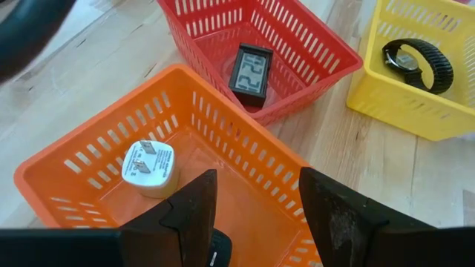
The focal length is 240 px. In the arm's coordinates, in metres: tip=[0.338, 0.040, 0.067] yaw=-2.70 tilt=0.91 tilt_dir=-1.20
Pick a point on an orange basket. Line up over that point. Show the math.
Orange basket: at (90, 159)
Where the gripper would land: (242, 218)
Gap right in the picture ≈ -0.098 m
Gap up in the picture ≈ 0.023 m
Picture right, in the arm's axes = (cos(yaw), sin(yaw)) = (cos(-2.70), sin(-2.70)) = (-0.904, -0.427)
Picture up, in the arm's axes = (-sin(yaw), cos(yaw)) = (0.427, -0.904)
Move = gap right * picture right + gap up * picture up = -0.098 * (-0.904, -0.427) + 0.023 * (0.427, -0.904) = (0.098, 0.021) m
New position = tip + move = (0.338, 0.040) + (0.098, 0.021) = (0.436, 0.061) m
Distance to move = sqrt(0.098^2 + 0.021^2) = 0.100 m
Already lined up (within 0.02 m)? 0.100 >= 0.02, so no
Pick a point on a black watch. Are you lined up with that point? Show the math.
Black watch: at (417, 64)
Where the gripper would land: (242, 218)
Gap right in the picture ≈ 0.190 m
Gap up in the picture ≈ 0.160 m
Picture right, in the arm's axes = (cos(yaw), sin(yaw)) = (cos(-2.70), sin(-2.70)) = (-0.904, -0.427)
Picture up, in the arm's axes = (-sin(yaw), cos(yaw)) = (0.427, -0.904)
Move = gap right * picture right + gap up * picture up = 0.190 * (-0.904, -0.427) + 0.160 * (0.427, -0.904) = (-0.103, -0.226) m
New position = tip + move = (0.338, 0.040) + (-0.103, -0.226) = (0.235, -0.186) m
Distance to move = sqrt((-0.103)^2 + (-0.226)^2) = 0.248 m
Lined up (within 0.02 m)? 0.248 >= 0.02, so no
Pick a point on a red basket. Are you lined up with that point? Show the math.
Red basket: at (312, 44)
Where the gripper would land: (242, 218)
Gap right in the picture ≈ 0.060 m
Gap up in the picture ≈ 0.143 m
Picture right, in the arm's axes = (cos(yaw), sin(yaw)) = (cos(-2.70), sin(-2.70)) = (-0.904, -0.427)
Picture up, in the arm's axes = (-sin(yaw), cos(yaw)) = (0.427, -0.904)
Move = gap right * picture right + gap up * picture up = 0.060 * (-0.904, -0.427) + 0.143 * (0.427, -0.904) = (0.007, -0.155) m
New position = tip + move = (0.338, 0.040) + (0.007, -0.155) = (0.345, -0.115) m
Distance to move = sqrt(0.007^2 + (-0.155)^2) = 0.155 m
Lined up (within 0.02 m)? 0.155 >= 0.02, so no
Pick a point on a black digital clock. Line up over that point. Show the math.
Black digital clock: at (250, 73)
Where the gripper would land: (242, 218)
Gap right in the picture ≈ 0.006 m
Gap up in the picture ≈ 0.128 m
Picture right, in the arm's axes = (cos(yaw), sin(yaw)) = (cos(-2.70), sin(-2.70)) = (-0.904, -0.427)
Picture up, in the arm's axes = (-sin(yaw), cos(yaw)) = (0.427, -0.904)
Move = gap right * picture right + gap up * picture up = 0.006 * (-0.904, -0.427) + 0.128 * (0.427, -0.904) = (0.049, -0.118) m
New position = tip + move = (0.338, 0.040) + (0.049, -0.118) = (0.387, -0.078) m
Distance to move = sqrt(0.049^2 + (-0.118)^2) = 0.128 m
Already lined up (within 0.02 m)? 0.128 >= 0.02, so no
